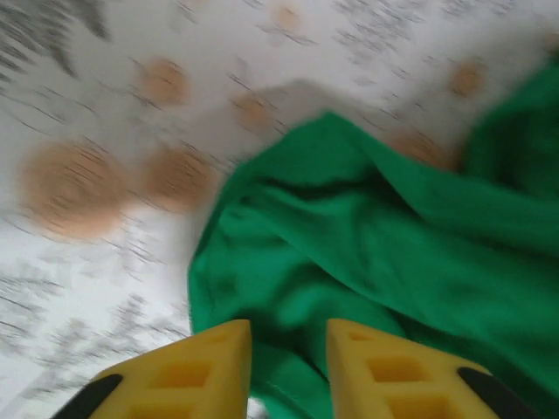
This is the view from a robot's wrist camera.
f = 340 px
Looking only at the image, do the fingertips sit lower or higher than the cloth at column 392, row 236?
lower

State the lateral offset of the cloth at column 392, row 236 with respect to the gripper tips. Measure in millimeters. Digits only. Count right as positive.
42

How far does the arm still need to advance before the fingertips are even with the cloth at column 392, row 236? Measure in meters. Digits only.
0.049

